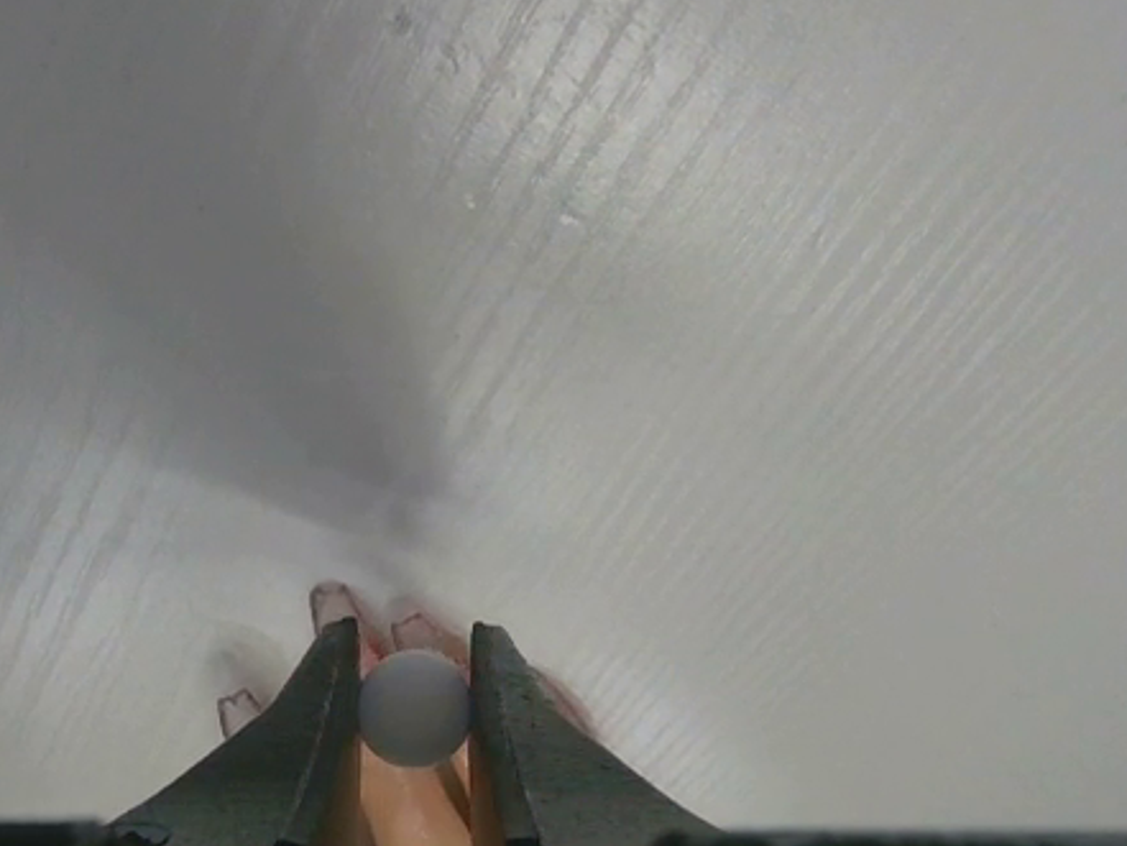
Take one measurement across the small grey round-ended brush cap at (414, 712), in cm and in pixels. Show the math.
Real size ≈ 1.4 cm
Edges: (414, 650), (414, 765)
Apparent size = 765 − 650 = 115 px
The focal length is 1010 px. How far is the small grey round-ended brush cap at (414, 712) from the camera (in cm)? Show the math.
Distance from the camera = focal length × real size / apparent size = 1010 × 1.4 / 115 = 12.3 cm
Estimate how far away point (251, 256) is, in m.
0.130
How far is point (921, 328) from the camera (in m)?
0.151
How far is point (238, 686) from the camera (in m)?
0.178
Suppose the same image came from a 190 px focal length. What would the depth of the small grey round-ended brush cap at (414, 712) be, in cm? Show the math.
Distance from the camera = focal length × real size / apparent size = 190 × 1.4 / 115 = 2.3 cm
